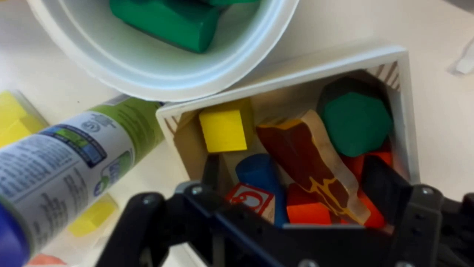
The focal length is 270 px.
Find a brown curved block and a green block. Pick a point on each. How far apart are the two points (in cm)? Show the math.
Brown curved block: pixel (293, 137), depth ≈ 16.4 cm
Green block: pixel (353, 110), depth ≈ 15.3 cm
Gap in the image plane ≈ 3.5 cm
Depth gap = 16.4 - 15.3 = 1.1 cm
Total distance = √(gap in the image plane² + depth gap²) = √(3.5² + 1.1²) = 3.7 cm
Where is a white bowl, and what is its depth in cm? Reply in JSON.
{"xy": [152, 71], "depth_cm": 15.4}
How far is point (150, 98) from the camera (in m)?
0.149
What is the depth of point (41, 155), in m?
0.126
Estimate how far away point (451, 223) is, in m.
0.112
